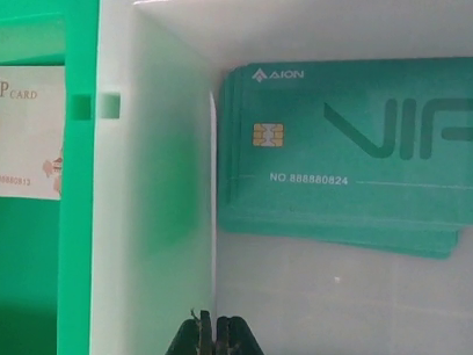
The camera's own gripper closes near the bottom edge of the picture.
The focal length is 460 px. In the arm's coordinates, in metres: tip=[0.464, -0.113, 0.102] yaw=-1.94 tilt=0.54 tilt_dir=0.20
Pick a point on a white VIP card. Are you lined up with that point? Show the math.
White VIP card: pixel (14, 131)
Where the gripper would land: (281, 266)
Offset right in the picture: about -0.109 m
Offset up in the picture: about 0.055 m
Picture right, in the arm's axes = (cos(yaw), sin(yaw)) = (cos(-1.94), sin(-1.94)) = (-0.361, -0.933)
Picture up, in the arm's axes = (-sin(yaw), cos(yaw)) = (0.933, -0.361)
Move = offset right * picture right + offset up * picture up = -0.109 * (-0.361, -0.933) + 0.055 * (0.933, -0.361) = (0.091, 0.082) m
Goal = tip + move = (0.464, -0.113) + (0.091, 0.082) = (0.555, -0.031) m
Length of the move = sqrt(0.091^2 + 0.082^2) = 0.122 m
Lined up (within 0.02 m)? 0.122 >= 0.02, so no
